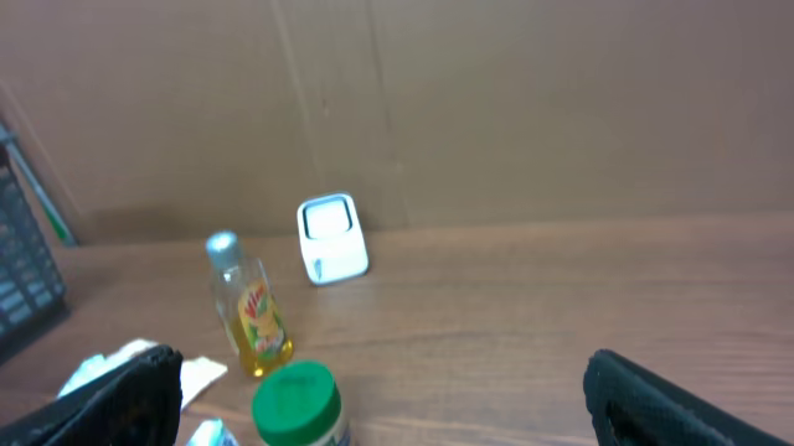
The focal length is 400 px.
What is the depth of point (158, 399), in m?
0.09
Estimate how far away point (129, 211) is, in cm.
87.5
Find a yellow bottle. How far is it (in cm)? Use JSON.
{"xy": [249, 312], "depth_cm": 41.4}
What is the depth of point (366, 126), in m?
0.64
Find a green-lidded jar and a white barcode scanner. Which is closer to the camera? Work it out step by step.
Green-lidded jar: pixel (298, 404), depth ~ 30.1 cm
White barcode scanner: pixel (333, 238), depth ~ 58.0 cm
Comparison: 30.1 < 58.0
Closer: green-lidded jar
